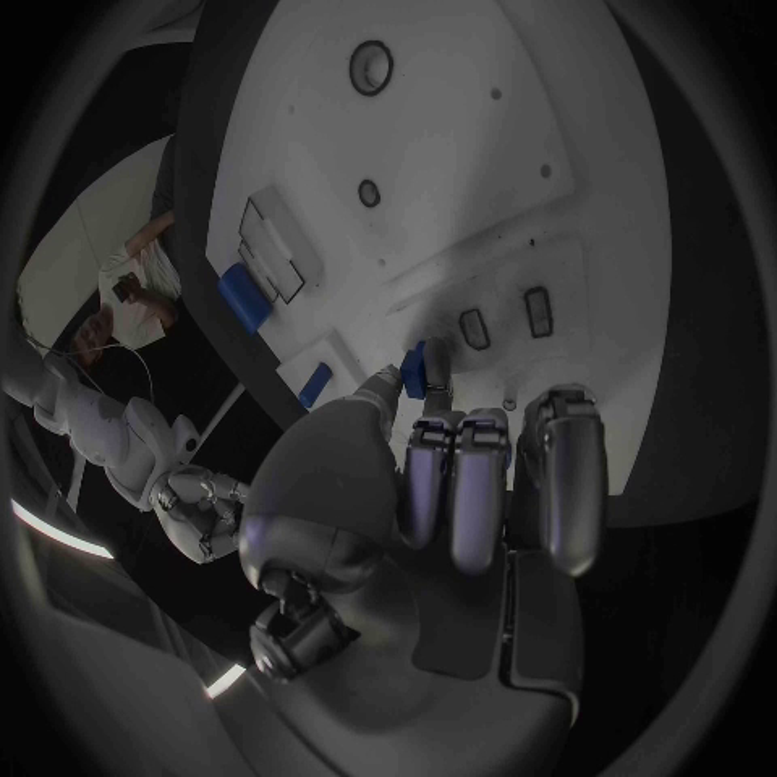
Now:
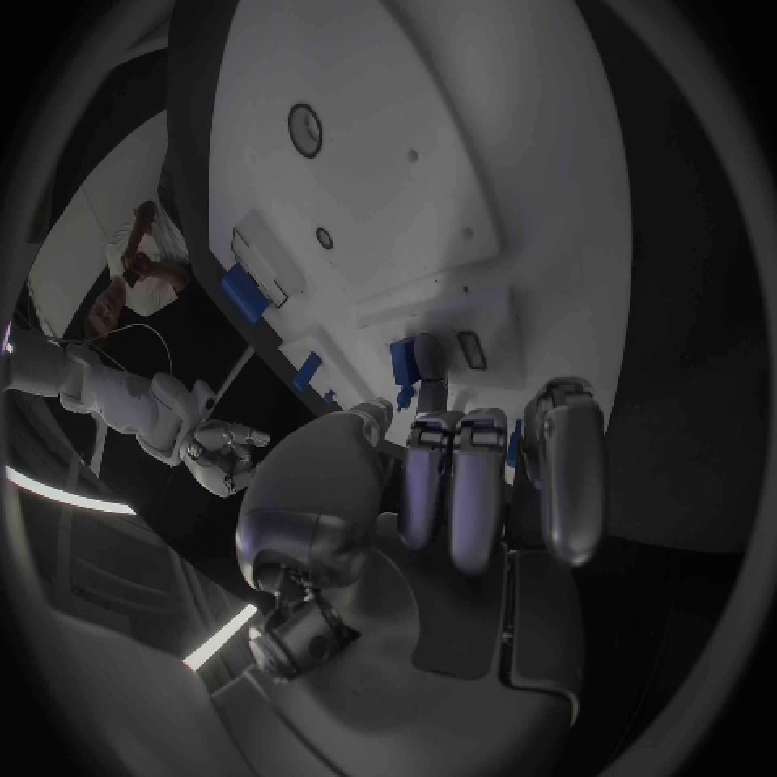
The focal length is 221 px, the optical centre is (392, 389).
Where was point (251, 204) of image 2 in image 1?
[269, 178]
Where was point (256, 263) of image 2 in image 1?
[267, 246]
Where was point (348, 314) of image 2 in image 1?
[376, 303]
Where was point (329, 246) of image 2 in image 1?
[373, 203]
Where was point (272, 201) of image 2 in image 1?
[300, 165]
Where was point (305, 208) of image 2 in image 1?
[347, 159]
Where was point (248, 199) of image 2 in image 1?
[266, 173]
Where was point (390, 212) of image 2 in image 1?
[463, 150]
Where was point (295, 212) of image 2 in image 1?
[331, 169]
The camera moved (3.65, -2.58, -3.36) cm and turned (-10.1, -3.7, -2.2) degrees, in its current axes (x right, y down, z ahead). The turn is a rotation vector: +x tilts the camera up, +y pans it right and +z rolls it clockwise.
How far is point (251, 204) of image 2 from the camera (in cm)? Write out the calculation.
Same point in image 1: (269, 178)
Lens distortion: too large to triangulate
Estimated depth ≈ 13.2 cm
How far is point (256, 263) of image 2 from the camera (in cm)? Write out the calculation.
Same point in image 1: (267, 246)
Lens distortion: too large to triangulate
Estimated depth ≈ 15.8 cm
